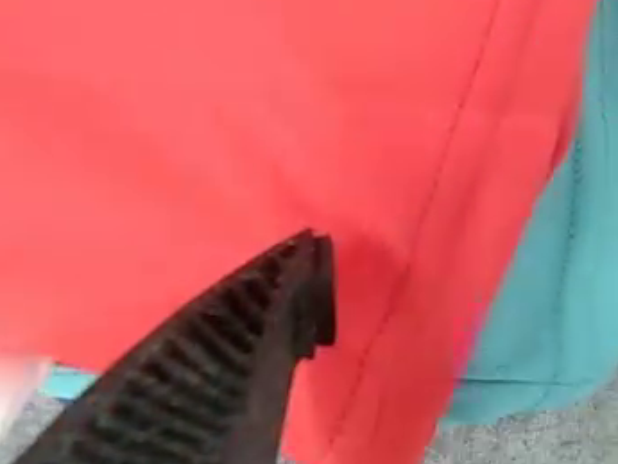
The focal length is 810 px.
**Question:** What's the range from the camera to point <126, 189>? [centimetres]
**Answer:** Roughly 17.9 cm

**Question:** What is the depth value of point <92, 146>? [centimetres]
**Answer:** Roughly 17.8 cm

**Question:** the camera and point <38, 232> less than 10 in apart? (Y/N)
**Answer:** Y

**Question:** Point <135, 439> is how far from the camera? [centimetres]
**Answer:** Roughly 9.3 cm

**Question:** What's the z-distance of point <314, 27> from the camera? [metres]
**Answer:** Roughly 0.170 m

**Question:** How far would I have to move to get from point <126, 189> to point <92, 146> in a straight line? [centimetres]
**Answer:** Roughly 1.2 cm

